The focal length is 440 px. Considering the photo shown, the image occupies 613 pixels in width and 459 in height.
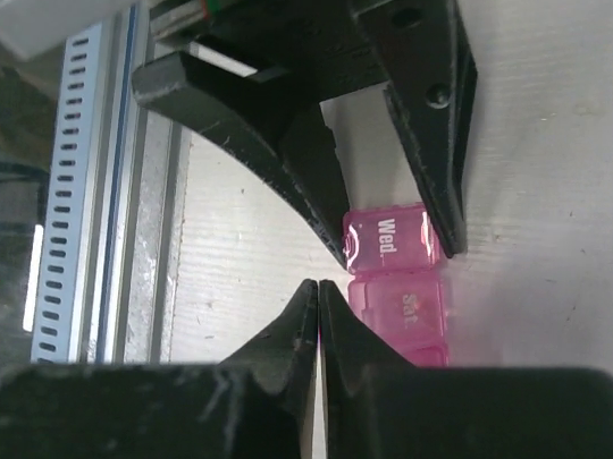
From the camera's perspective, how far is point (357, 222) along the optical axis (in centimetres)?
18.9

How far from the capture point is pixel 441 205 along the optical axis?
16.0cm

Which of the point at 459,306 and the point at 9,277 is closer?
the point at 459,306

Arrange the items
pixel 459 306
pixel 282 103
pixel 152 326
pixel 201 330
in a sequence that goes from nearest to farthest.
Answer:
1. pixel 282 103
2. pixel 459 306
3. pixel 201 330
4. pixel 152 326

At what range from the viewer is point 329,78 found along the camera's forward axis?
17.3 cm

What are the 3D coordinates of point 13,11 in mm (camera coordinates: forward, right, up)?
(75, -48, 36)

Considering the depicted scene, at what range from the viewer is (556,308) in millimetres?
173

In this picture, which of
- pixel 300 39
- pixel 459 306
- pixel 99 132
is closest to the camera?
pixel 300 39

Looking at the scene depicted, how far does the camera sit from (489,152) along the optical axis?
0.19 m

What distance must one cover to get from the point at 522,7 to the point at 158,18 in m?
0.15

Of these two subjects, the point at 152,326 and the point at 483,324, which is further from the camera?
the point at 152,326

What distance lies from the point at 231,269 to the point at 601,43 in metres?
0.20

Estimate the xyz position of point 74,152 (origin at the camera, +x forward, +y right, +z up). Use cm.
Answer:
(31.2, -16.1, 5.4)

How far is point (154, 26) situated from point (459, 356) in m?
0.17

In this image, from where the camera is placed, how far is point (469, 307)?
0.616 feet

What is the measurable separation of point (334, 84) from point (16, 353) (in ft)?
1.00

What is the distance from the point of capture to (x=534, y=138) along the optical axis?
0.18 m

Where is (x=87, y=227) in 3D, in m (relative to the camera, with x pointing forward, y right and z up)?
(0.301, -0.147, 0.001)

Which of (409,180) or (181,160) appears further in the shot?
(181,160)

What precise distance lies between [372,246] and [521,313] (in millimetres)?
68

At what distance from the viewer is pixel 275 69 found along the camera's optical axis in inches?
6.44

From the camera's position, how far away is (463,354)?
18.7cm

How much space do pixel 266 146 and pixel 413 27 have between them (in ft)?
0.21
